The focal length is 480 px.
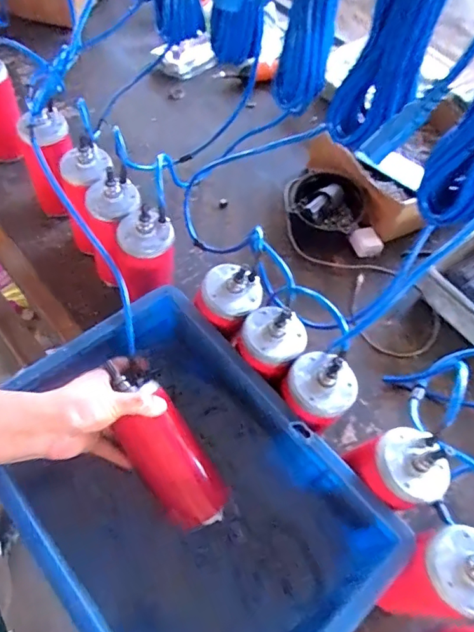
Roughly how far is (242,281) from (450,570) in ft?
1.141

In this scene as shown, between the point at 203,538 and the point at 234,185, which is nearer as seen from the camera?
the point at 203,538

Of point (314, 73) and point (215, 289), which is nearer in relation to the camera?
point (314, 73)

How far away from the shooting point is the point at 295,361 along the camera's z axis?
0.544 metres

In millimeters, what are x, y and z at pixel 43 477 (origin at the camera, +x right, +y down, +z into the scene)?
(-226, 189, 532)

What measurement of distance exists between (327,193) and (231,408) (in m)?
0.441

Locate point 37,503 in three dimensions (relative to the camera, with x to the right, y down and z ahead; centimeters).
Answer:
(-23.2, 21.8, 52.9)

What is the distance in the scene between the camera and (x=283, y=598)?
490mm

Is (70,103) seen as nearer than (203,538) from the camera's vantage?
No

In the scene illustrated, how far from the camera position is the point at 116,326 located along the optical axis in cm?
55.4

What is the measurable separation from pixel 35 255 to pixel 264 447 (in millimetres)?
508

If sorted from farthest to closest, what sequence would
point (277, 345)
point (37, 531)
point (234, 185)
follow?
point (234, 185), point (277, 345), point (37, 531)

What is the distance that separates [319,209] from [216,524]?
0.540m

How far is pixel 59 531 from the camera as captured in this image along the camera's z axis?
0.528m

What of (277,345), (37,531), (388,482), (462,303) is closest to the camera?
(37,531)

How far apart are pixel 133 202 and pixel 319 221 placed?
34.6 cm

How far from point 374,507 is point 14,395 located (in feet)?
1.234

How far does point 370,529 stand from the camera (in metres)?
0.513

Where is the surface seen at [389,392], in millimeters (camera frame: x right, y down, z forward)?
(222, 115, 731)

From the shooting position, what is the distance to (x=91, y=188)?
63.6cm

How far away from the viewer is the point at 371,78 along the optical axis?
45.2cm

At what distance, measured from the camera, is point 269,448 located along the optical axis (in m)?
0.554

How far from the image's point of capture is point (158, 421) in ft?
1.714
